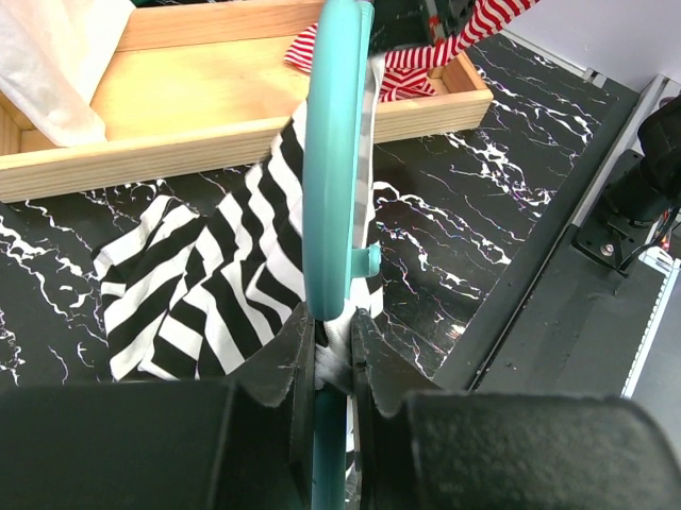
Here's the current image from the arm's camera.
- Camera-wise, the surface at (436,221) or the surface at (337,275), which is closer?
- the surface at (337,275)
- Which of the surface at (545,94) or the surface at (145,96) is the shorter distance from the camera?
- the surface at (145,96)
- Give the depth of the surface at (57,333) relative to the camera.
- approximately 37.4 centimeters
- Guess how far the surface at (89,278) is from the lens.
- approximately 40.1 centimeters
- Estimate the distance that separates the surface at (436,221) and the surface at (545,94).
- approximately 30.8 centimeters
- How far would I have to move to get from the surface at (145,96) to the surface at (162,405) in a straight line?
- approximately 57.5 centimeters
